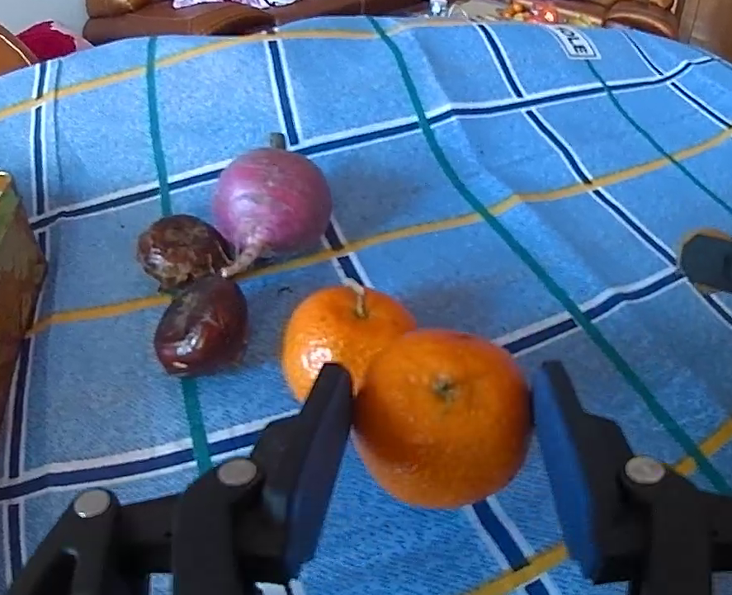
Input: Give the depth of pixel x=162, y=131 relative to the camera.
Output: Estimated at 25.9 centimetres.
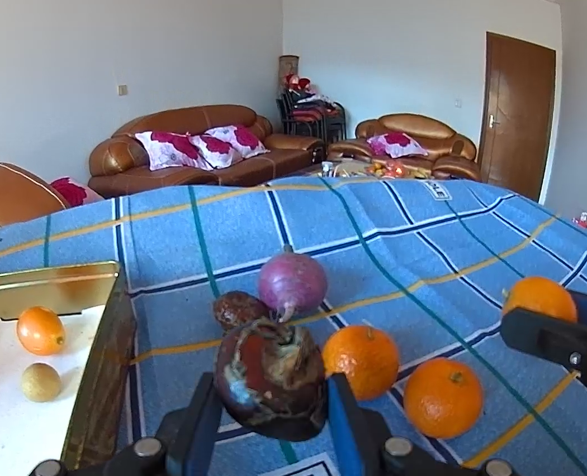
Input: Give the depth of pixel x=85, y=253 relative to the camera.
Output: Estimated at 27.8 centimetres.
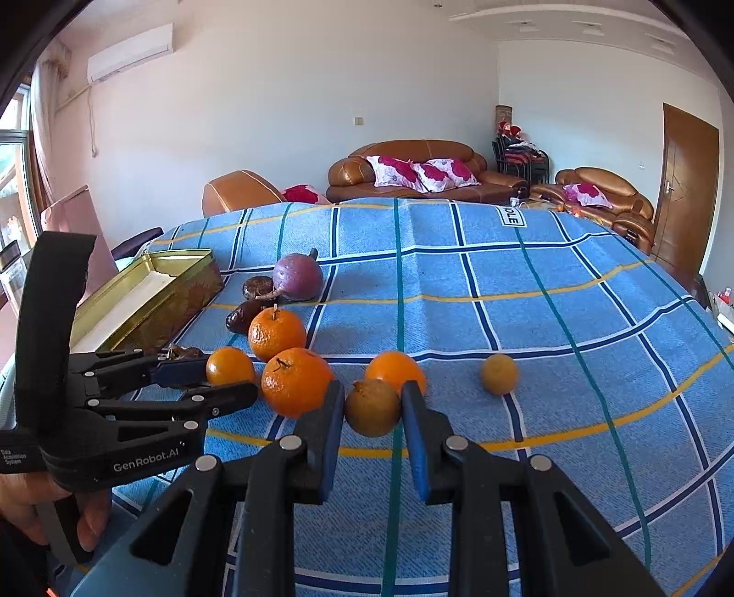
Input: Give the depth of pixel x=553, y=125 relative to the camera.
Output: Estimated at 257.1 centimetres.
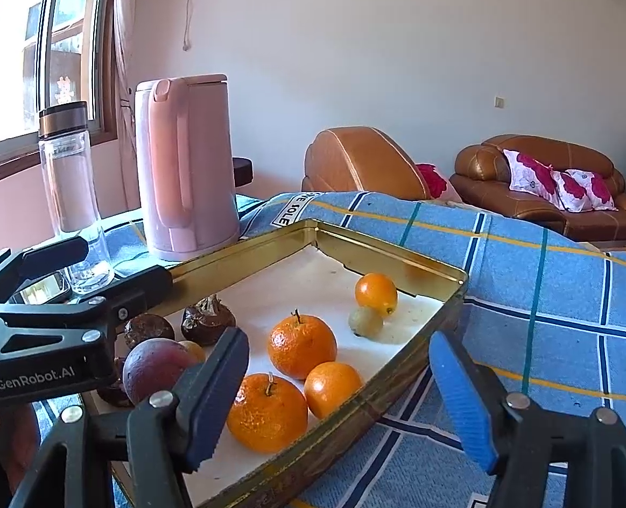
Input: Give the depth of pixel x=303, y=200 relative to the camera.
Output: Estimated at 43.9 centimetres.
